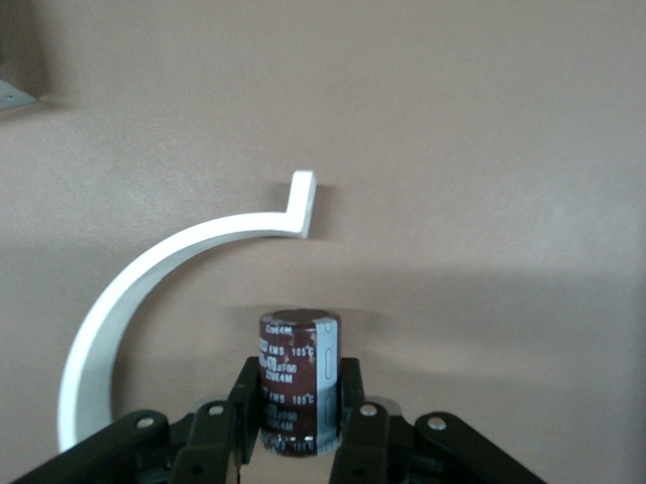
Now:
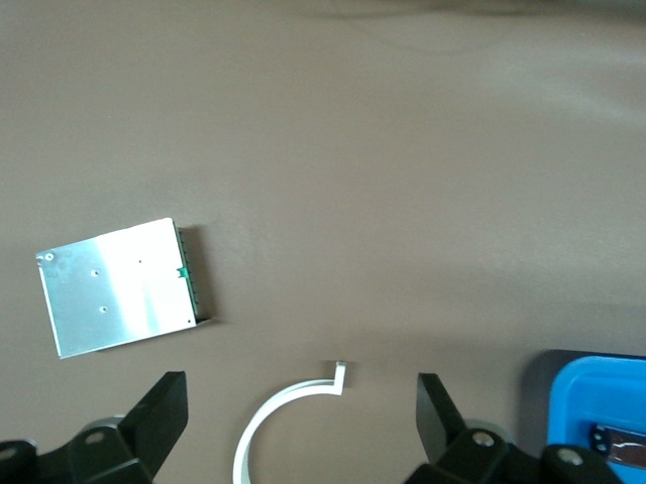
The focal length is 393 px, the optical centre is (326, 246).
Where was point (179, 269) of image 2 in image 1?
out of view
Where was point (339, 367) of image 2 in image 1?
[300, 173]
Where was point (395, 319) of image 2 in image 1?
[417, 100]
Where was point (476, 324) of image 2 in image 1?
[581, 112]
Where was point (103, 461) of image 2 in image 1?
on the gripper
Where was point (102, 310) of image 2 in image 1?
out of view
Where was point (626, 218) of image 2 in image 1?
out of view
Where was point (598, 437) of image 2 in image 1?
out of view
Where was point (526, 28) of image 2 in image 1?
out of view
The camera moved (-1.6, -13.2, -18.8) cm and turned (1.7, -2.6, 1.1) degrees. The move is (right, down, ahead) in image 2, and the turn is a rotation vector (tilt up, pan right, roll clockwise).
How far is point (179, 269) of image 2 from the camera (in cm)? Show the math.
Same point in image 1: out of view, so can't triangulate
Depth by eye: about 34.3 cm
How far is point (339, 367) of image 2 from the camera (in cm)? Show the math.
Same point in image 1: (300, 173)
Lens distortion: small
With the camera's turn undone = (300, 173) rotated by (-1.7, 2.6, -1.1) degrees = (317, 185)
Disparity in y = 185 - 367 = -182 px
Pixels from centre = 185 - 246 = -61 px
Depth = (focal length * move down - pixels from centre * move ahead) / disparity = (393 * (-13.2) - (-61) * (-18.8)) / (-182) = (-5187.6 - 1146.8) / (-182) = -6334.4 / (-182) = 34.8 cm
